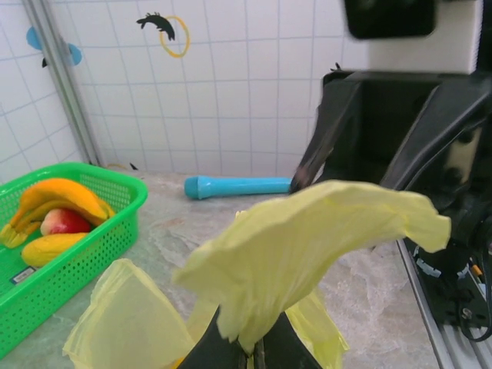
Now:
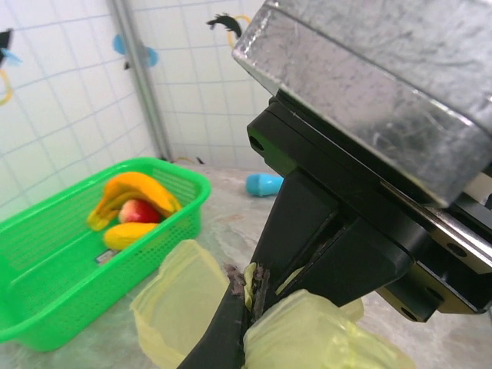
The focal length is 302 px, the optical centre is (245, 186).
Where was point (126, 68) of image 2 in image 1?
[44, 65]
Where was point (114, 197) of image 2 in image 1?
[33, 207]
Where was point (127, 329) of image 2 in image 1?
[56, 354]
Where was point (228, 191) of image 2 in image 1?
[166, 195]
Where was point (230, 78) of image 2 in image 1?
[163, 80]
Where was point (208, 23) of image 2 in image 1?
[138, 22]
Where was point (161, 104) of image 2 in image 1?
[88, 106]
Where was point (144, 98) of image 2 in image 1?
[67, 100]
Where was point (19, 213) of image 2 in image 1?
out of view
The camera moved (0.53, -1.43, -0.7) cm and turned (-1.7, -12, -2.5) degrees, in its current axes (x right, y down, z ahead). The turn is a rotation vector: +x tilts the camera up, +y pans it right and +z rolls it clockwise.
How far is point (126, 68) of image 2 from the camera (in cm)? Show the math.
Match in image 1: (44, 65)
Lens distortion: small
Without the rotation = (44, 65) rotated by (1.7, 12, 2.5) degrees = (128, 61)
Shift in y = 61 - 68 = -7 px, too small to triangulate
Depth: about 75.3 cm
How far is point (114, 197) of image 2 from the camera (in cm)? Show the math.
Match in image 1: (33, 207)
Lens distortion: small
Without the rotation = (33, 207) rotated by (1.7, 12, 2.5) degrees = (116, 189)
Shift in y = 189 - 197 = -8 px, too small to triangulate
Depth: about 59.2 cm
